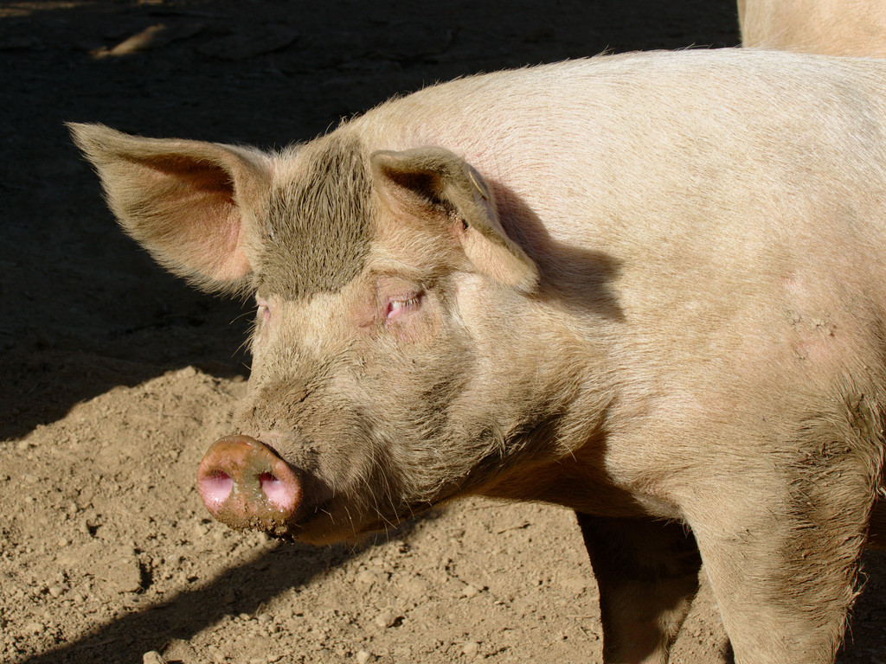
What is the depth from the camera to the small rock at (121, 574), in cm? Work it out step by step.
Opposite edges: (104, 577), (141, 577)
Physical size across the view ~ 15.0 cm
Size in pixels = 141 - 104 = 37 px
Focal length ~ 930 px
Distance from the camera = focal length * physical size / size in pixels = 930 * 15.0 / 37 = 377.0 cm
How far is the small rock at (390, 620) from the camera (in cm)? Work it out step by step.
Opposite edges: (374, 618), (402, 618)
Physical size across the view ~ 11.3 cm
Size in pixels = 402 - 374 = 28 px
Distance from the camera = focal length * physical size / size in pixels = 930 * 11.3 / 28 = 375.3 cm
